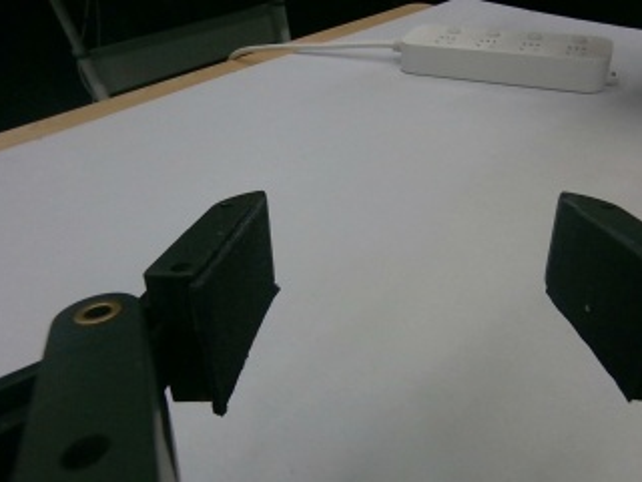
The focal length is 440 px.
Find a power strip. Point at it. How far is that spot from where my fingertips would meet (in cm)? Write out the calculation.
Where the fingertips would meet: pixel (420, 249), depth ≈ 11.2 cm
Power strip: pixel (532, 59), depth ≈ 40.6 cm
Forward = object depth - fingertip depth = 40.6 - 11.2 = 29.4 cm
Right of the fingertips ≈ 13.2 cm
Down from the fingertips ≈ -17.2 cm
Straight-line distance = √(forward² + right² + down²) = √(29.4² + 13.2² + (-17.2)²) = 36.5 cm
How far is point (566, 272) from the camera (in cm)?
10.6
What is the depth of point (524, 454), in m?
0.169
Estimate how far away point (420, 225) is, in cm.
27.7
